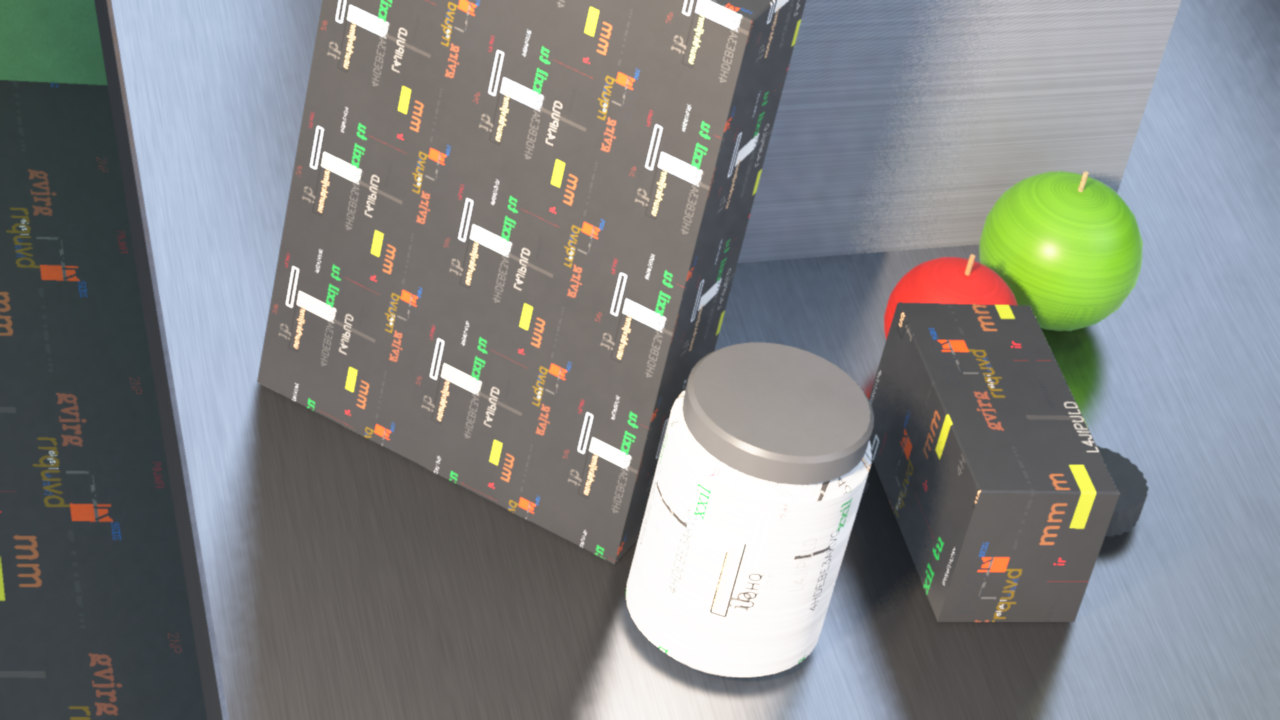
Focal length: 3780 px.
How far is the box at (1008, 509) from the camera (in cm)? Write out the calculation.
Actual span ≈ 15.5 cm
Edges: (926, 303), (1053, 621)
Apparent span = √((1053 - 926)² + (621 - 303)²) = 342 px
Distance = focal length · actual span / apparent span = 3780 · 15.5 / 342 = 171.3 cm
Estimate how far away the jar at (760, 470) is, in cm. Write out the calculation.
Actual span ≈ 14.0 cm
Edges: (701, 670), (797, 349)
Apparent span = √((797 - 701)² + (670 - 349)²) = 335 px
Distance = focal length · actual span / apparent span = 3780 · 14.0 / 335 = 158.0 cm
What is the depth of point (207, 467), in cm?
162.4
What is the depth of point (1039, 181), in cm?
180.7
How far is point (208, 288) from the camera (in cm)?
172.5
